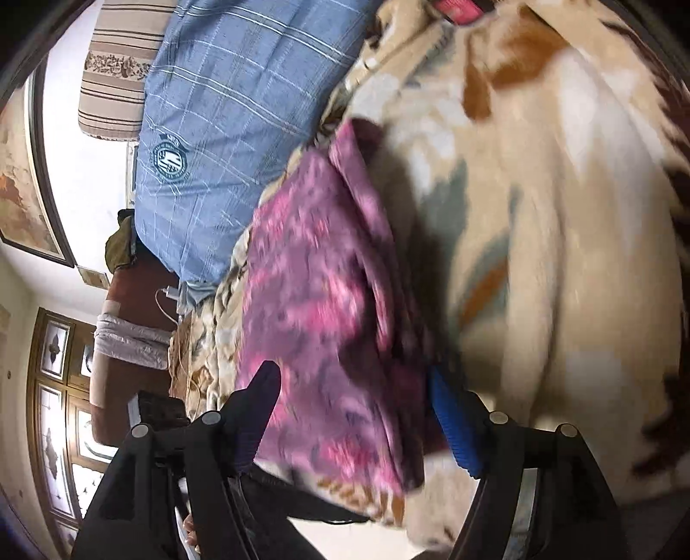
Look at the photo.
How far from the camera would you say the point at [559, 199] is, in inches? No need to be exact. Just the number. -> 3
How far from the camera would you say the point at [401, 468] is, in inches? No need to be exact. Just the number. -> 4
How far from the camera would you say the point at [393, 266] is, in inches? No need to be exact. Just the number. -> 5
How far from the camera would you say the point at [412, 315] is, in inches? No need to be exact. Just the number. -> 5
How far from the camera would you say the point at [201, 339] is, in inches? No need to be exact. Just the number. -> 26
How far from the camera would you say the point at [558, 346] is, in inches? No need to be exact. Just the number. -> 3
